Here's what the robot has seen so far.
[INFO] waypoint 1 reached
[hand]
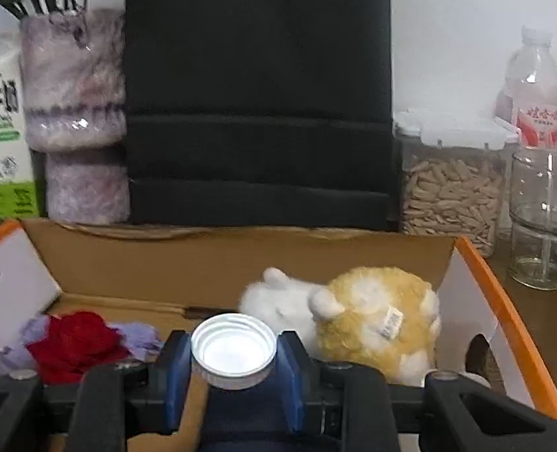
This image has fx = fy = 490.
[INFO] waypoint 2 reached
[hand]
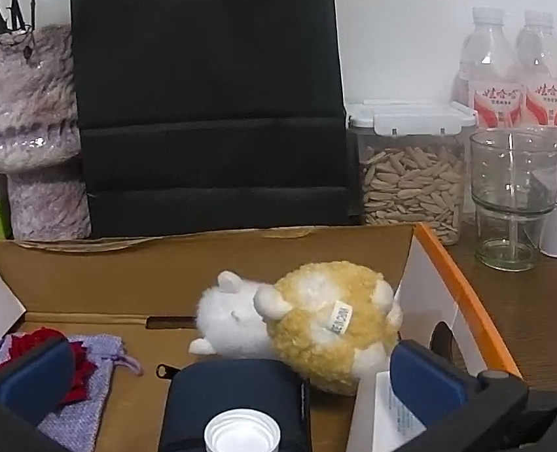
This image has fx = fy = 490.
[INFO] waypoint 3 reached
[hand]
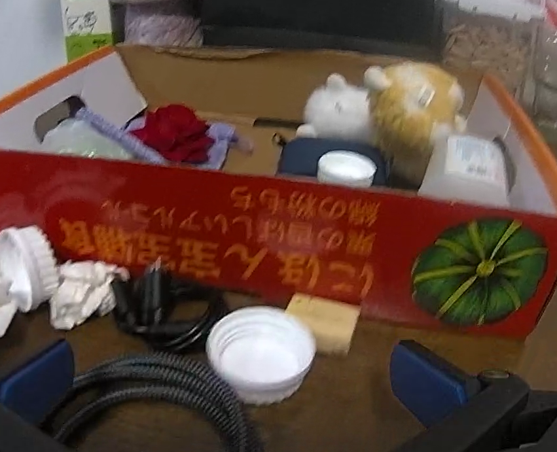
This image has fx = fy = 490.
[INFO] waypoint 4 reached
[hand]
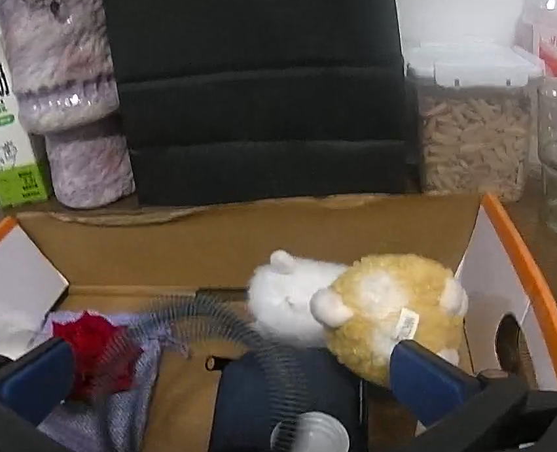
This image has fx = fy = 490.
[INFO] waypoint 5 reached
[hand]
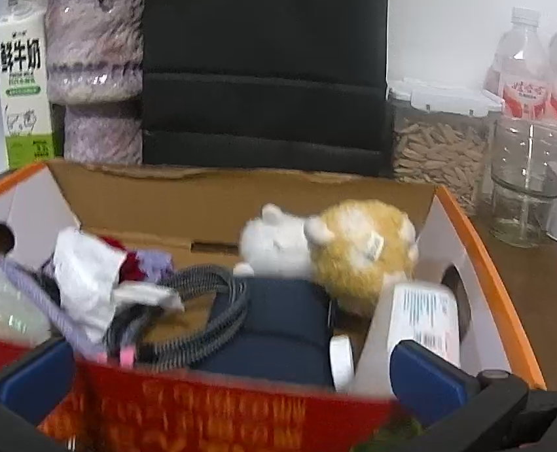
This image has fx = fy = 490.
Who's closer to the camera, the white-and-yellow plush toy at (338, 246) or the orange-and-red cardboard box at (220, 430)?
The orange-and-red cardboard box.
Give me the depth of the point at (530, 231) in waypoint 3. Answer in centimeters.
18.1 cm.
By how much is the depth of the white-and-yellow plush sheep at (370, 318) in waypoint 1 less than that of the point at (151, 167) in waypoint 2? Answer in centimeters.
24.9 cm.
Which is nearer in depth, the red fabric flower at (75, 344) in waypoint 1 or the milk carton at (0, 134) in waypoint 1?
The red fabric flower.
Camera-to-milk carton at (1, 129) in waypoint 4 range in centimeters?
49.7 cm.
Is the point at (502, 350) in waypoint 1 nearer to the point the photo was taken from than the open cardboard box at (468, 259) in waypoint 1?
Yes.
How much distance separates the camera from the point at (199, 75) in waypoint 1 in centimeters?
43.7 cm.
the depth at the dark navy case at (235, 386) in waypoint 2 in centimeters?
23.6 cm.
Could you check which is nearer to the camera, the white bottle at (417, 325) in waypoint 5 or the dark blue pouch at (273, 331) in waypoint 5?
The white bottle.
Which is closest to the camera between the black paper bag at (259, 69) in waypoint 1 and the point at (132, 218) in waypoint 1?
The black paper bag at (259, 69) in waypoint 1.
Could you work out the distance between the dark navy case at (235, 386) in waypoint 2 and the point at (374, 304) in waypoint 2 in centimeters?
8.3 cm.
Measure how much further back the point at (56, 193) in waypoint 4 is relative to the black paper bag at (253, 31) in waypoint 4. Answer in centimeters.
13.4 cm.
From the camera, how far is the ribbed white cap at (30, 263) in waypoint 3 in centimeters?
20.2 cm.
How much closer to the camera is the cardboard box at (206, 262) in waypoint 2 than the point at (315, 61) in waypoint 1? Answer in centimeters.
7.8 cm.
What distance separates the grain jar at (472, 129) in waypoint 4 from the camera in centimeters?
38.0 cm.
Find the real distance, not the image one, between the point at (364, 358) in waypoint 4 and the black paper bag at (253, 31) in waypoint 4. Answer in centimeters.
29.5 cm.
